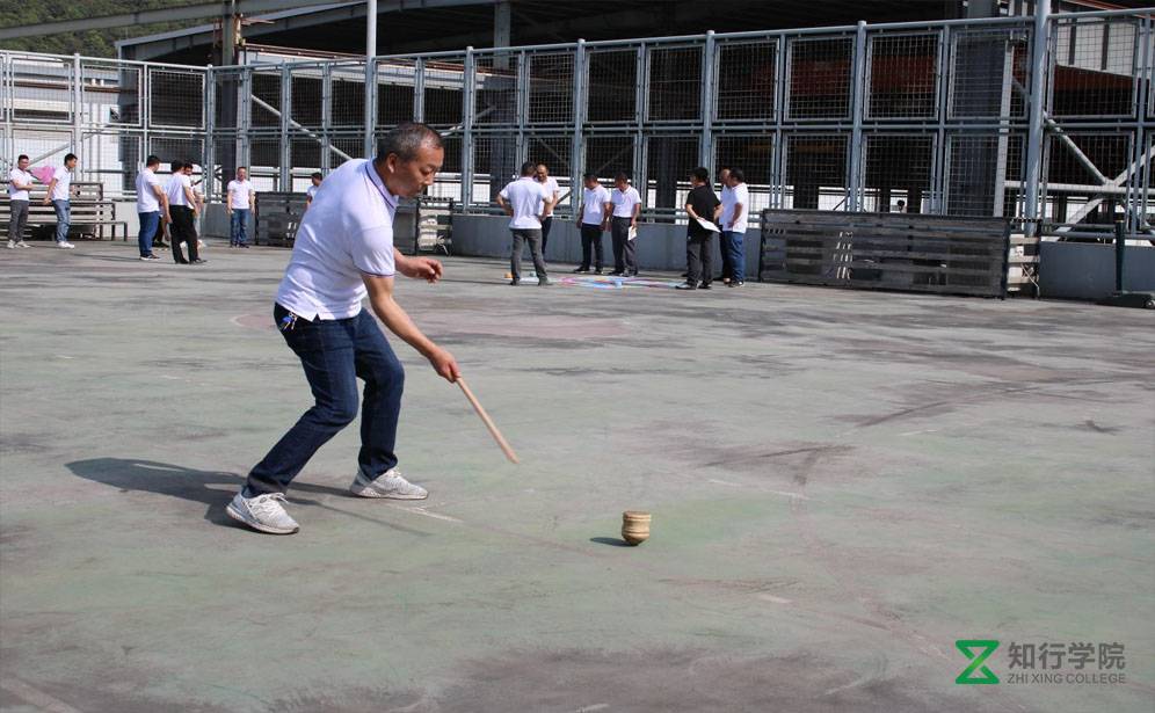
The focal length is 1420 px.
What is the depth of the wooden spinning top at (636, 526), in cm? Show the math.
Opposite edges: (635, 510), (635, 545)
Real size ≈ 13.8 cm
Apparent size = 545 − 510 = 35 px
Depth = focal length × real size ÷ apparent size = 1420 × 13.8 ÷ 35 = 559.9 cm
